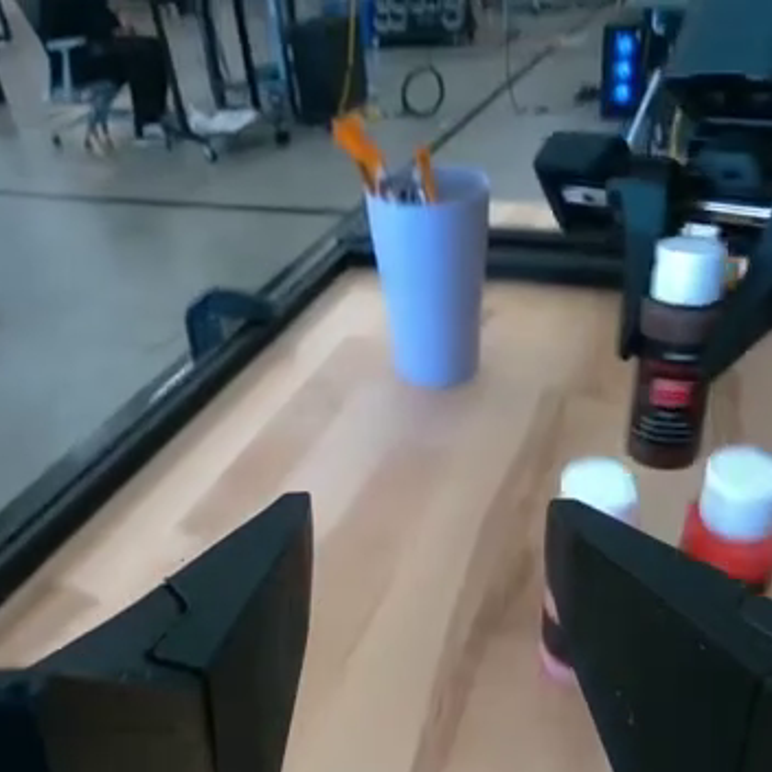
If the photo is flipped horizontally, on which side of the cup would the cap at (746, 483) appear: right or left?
Left
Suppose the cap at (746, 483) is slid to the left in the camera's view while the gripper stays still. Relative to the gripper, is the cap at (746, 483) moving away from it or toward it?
Toward it
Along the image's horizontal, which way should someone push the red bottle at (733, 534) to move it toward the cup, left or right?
Left
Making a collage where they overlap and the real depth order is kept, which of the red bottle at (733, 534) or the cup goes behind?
The cup
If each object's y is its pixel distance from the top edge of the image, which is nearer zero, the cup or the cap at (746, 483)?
The cup
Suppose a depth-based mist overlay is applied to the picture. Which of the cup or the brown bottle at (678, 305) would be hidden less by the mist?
The brown bottle
